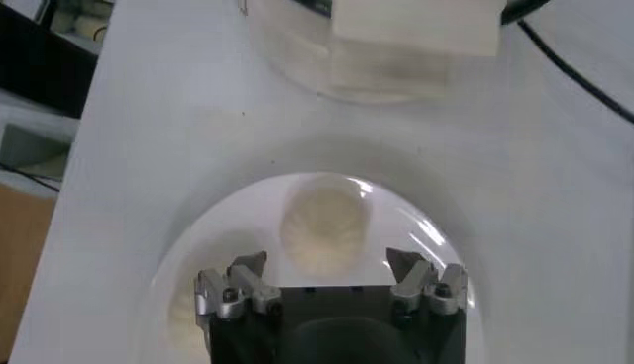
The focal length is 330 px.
The spot at (299, 237) — depth in centimeters?
31.6
Let me know the depth of the spot at (417, 113). Give it in centimeters.
35.4
How far does the spot at (105, 81) lie from the point of view of this shot in centimeters?
33.6
What depth would a depth sensor at the camera report for the spot at (400, 125) in centimeters?
35.0
What distance is the spot at (369, 306) from the camera at in centimeters?
15.0
